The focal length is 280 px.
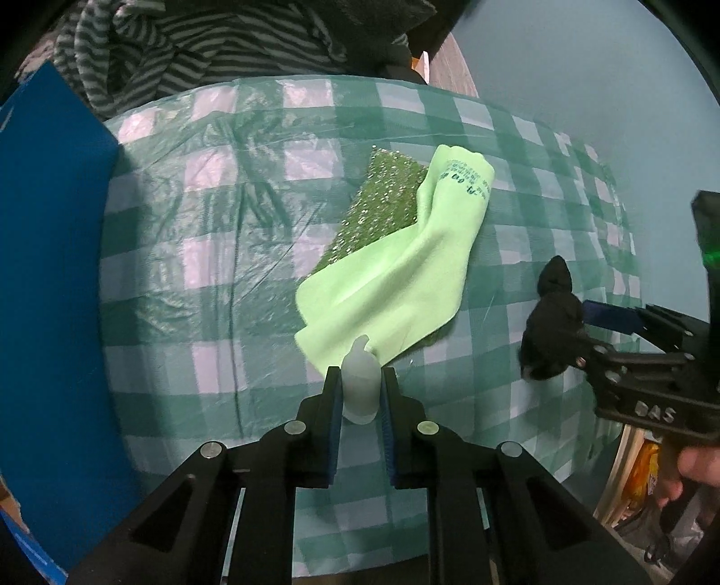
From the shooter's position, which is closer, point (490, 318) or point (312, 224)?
point (312, 224)

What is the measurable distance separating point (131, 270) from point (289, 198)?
0.11 metres

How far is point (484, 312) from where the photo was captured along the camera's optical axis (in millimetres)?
171

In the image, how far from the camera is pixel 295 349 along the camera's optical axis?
0.15m

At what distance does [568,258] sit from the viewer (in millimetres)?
193

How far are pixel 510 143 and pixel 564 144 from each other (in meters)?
0.11

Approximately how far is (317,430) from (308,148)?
15.5 cm

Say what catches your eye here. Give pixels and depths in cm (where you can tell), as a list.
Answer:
- green-and-white checked plastic tablecloth (202, 269): 13.6 cm
- flat blue board (50, 292)

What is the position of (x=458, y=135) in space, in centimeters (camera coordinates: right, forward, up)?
(7.7, 17.5, 13.0)

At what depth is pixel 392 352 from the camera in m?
0.14

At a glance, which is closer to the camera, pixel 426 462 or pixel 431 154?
pixel 426 462

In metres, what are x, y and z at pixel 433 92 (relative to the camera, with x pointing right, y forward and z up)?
(0.061, 0.173, 0.173)

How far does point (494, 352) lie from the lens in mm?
172

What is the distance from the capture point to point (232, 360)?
0.14 metres

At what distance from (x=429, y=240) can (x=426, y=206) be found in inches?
1.01

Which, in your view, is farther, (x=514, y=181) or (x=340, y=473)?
(x=514, y=181)

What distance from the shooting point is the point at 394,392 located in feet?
0.32

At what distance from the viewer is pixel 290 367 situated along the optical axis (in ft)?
0.47
